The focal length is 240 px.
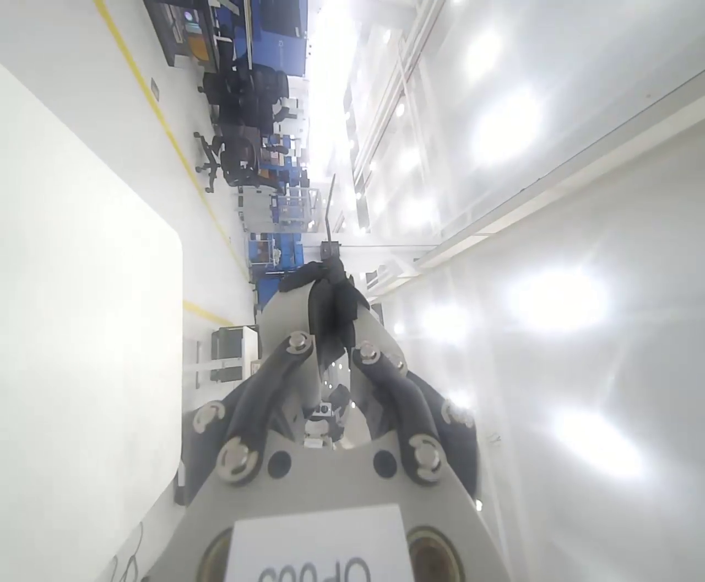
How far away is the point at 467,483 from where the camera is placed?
0.058 m

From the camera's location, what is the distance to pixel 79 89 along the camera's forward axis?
123.1 cm

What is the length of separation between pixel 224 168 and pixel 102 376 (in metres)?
3.536

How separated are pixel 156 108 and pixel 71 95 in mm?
979

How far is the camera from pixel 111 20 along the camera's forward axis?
4.908 feet

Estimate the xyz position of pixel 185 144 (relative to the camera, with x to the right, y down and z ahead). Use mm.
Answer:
(-1588, -1495, 2535)

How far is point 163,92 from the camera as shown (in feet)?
6.950

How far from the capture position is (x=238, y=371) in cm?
296.6

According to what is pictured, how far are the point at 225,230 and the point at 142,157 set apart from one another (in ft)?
7.491

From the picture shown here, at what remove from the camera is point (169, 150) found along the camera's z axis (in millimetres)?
2178

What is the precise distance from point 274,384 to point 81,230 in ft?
1.434

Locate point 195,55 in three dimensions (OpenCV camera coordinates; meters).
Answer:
(-1.314, -2.128, 2.243)

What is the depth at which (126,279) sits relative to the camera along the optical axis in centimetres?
43.0

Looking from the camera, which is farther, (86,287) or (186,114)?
(186,114)

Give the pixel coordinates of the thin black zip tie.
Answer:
(330,251)

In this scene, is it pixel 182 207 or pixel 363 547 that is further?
pixel 182 207

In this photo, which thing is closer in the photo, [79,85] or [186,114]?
[79,85]

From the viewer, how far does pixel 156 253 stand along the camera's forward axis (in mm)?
540
